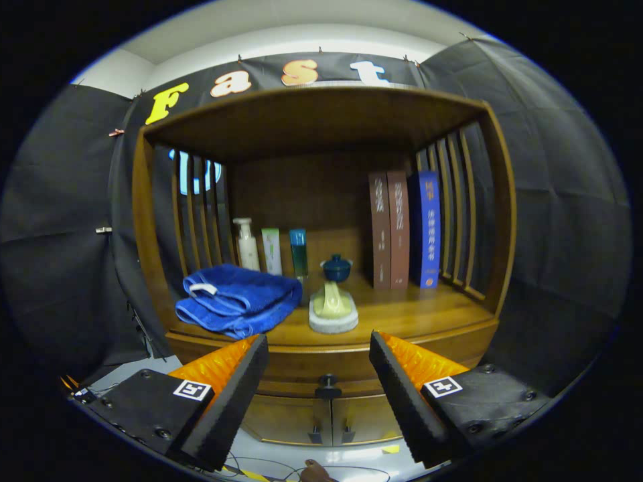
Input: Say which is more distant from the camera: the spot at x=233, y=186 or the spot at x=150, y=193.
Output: spot at x=233, y=186
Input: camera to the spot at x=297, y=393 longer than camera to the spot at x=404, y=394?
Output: Yep
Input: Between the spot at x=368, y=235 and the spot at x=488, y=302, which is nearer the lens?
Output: spot at x=488, y=302
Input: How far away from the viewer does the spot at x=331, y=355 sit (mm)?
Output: 245
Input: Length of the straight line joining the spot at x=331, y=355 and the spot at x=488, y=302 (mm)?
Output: 262
